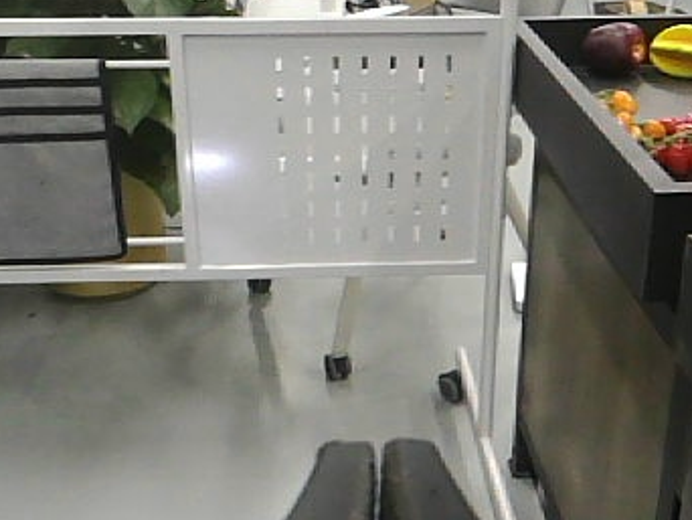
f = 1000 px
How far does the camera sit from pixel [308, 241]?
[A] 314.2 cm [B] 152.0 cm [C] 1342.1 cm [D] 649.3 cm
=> B
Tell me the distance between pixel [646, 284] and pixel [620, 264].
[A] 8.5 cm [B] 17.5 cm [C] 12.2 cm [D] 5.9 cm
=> D
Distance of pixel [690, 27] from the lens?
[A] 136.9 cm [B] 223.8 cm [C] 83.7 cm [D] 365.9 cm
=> A
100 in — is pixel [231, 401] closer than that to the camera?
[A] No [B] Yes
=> B
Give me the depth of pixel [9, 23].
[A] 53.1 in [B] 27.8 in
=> A
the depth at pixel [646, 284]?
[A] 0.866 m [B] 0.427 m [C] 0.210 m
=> A
